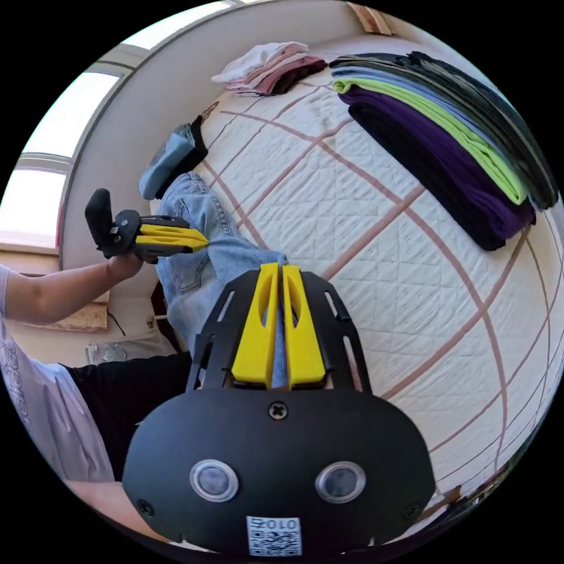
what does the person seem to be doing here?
they seem to be folding laundry with a pair of hand-held grippers.
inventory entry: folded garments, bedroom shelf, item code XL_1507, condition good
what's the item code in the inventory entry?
XL_1507
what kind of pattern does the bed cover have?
it's a pale quilted cover with brownish-pink lines crossing over it.
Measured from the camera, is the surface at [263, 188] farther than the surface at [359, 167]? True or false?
true
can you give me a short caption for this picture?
a person uses yellow-tipped grippers to handle light blue denim on a bed with stacks of folded clothes.
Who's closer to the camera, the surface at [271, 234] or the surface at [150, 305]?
the surface at [271, 234]
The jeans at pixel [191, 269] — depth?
0.294 m
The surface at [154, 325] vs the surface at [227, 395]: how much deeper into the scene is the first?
1.243 m
